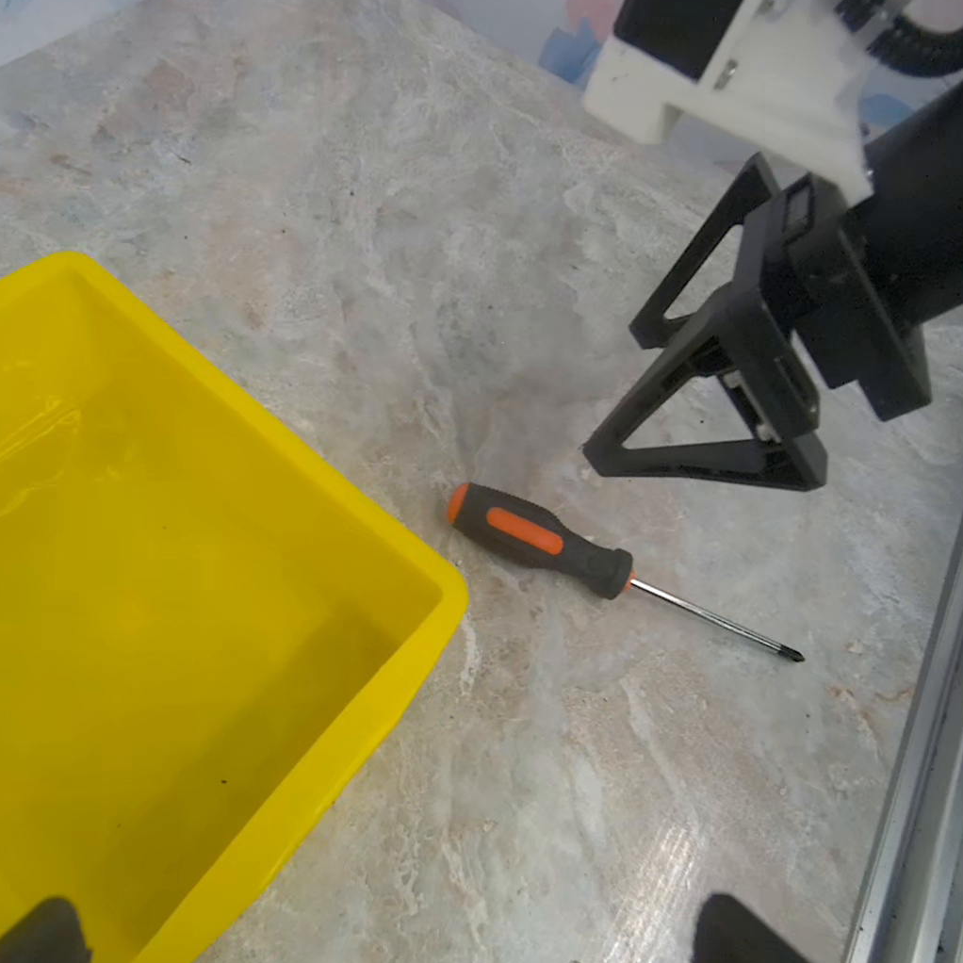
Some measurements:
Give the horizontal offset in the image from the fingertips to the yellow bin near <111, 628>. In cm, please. Left: 12.4 centimetres.
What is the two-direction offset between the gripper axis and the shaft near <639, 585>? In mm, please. Right: 137 millimetres / down: 76 millimetres.
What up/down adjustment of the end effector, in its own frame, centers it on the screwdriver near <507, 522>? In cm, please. Down: 3.7 centimetres.
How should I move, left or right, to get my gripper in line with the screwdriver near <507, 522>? Right.
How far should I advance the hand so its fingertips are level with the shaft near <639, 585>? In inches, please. 9.3 inches.
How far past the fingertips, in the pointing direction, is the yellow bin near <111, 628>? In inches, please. 7.3 inches.
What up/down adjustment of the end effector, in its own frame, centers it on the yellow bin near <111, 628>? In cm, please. Down: 6.7 centimetres.
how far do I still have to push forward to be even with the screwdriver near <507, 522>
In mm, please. 227 millimetres.
